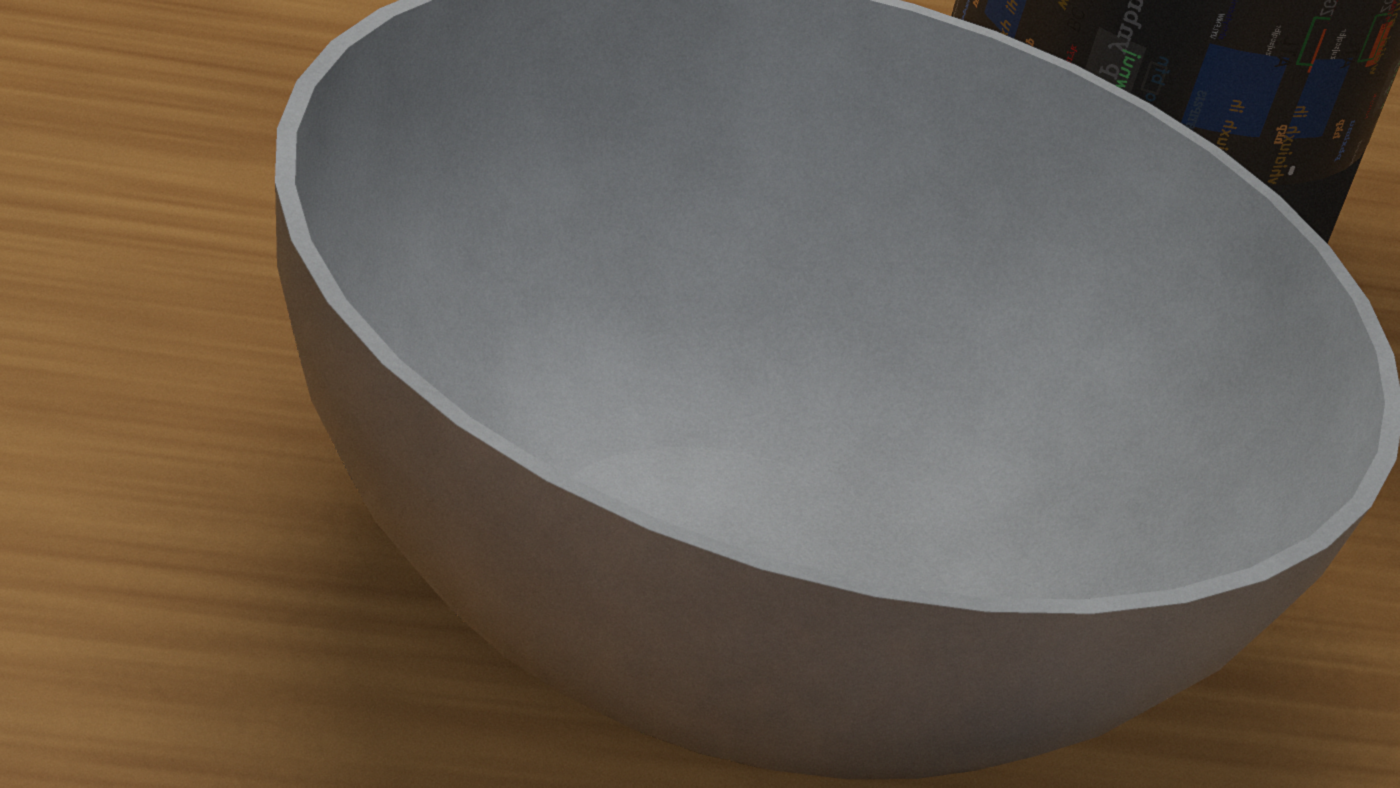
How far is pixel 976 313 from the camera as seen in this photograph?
1.919 feet

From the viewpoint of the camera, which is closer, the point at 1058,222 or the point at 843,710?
the point at 843,710

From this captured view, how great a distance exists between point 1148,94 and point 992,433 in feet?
0.264

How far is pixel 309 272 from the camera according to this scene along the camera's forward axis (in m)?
0.465

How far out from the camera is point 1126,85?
0.614 meters

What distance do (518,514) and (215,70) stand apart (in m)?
0.232

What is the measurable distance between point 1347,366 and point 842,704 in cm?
12.3

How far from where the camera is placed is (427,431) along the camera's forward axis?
44.9cm

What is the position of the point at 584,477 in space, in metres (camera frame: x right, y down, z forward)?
(-0.020, 0.014, 0.557)

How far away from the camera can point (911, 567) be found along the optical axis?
0.557 metres

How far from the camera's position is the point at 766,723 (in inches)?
18.07

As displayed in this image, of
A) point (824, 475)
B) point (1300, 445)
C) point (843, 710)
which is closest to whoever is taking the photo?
point (843, 710)

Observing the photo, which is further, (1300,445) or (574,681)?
(1300,445)

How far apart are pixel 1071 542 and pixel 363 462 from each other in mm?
143

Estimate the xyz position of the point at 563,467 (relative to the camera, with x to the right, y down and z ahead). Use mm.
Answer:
(-23, 13, 557)

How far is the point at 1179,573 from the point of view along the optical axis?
53.6cm

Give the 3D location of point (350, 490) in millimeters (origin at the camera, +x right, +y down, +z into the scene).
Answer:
(-59, 16, 545)

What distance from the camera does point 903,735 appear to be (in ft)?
1.504

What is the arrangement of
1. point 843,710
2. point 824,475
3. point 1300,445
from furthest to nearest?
1. point 824,475
2. point 1300,445
3. point 843,710

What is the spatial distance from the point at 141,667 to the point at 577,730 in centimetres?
6.8

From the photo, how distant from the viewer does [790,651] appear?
1.449 ft

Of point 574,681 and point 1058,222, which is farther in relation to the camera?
point 1058,222

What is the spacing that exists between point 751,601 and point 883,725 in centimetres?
3.3
